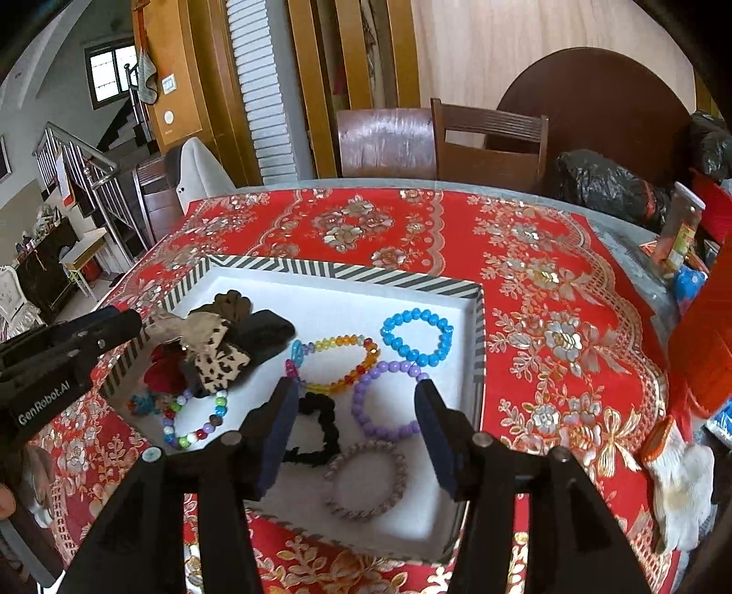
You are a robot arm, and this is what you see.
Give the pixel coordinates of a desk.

(549, 256)

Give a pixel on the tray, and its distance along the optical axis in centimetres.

(478, 320), 22.3 cm

